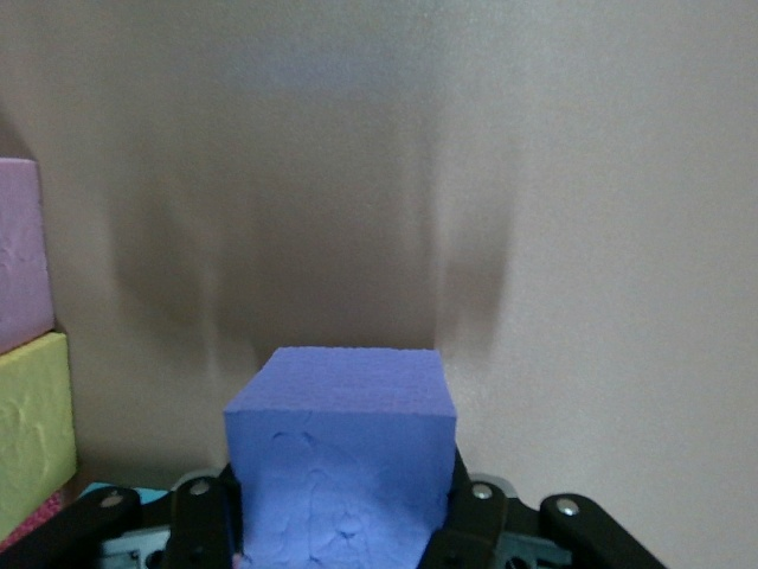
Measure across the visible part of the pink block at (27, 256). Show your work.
Actual size ≈ 6.4 cm
Opposite edges: (27, 159), (27, 341)
Size in pixels = 341 - 159 = 182 px
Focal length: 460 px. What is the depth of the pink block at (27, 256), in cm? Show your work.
Depth = focal length * actual size / size in pixels = 460 * 6.4 / 182 = 16.2 cm
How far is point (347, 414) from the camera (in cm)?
11.1
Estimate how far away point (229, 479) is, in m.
0.122
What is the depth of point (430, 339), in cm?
17.6
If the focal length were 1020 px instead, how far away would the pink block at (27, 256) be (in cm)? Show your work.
Depth = focal length * actual size / size in pixels = 1020 * 6.4 / 182 = 35.9 cm
